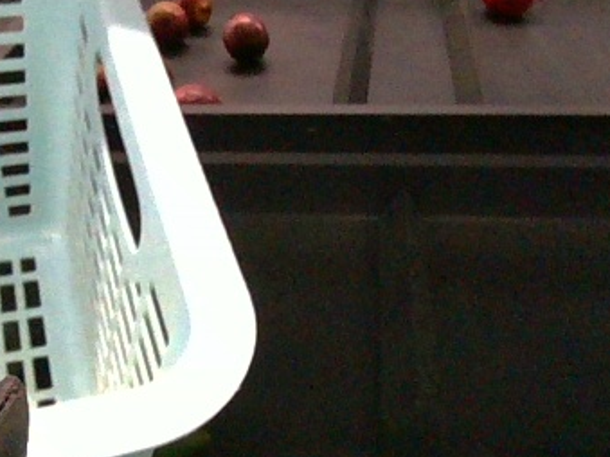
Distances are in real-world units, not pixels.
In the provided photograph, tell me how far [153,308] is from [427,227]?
1.913ft

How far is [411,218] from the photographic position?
0.757m

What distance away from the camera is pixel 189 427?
0.164 m

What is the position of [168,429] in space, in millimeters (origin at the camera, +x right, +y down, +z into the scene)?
(-32, 46, 163)

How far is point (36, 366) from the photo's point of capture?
387 millimetres

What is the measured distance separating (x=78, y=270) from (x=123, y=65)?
16.1 cm

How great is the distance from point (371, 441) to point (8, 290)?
28.8 cm

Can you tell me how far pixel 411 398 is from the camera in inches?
22.04

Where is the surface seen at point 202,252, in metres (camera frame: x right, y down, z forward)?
(-0.030, 0.007, 0.210)

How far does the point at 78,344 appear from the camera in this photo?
1.276 ft

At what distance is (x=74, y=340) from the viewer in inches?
15.40

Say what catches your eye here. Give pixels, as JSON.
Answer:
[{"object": "black shelf", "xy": [587, 58]}]

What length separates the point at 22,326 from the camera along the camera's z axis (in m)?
0.396

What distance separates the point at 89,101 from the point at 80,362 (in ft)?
0.463

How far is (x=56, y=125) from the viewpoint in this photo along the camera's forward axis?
1.281 feet
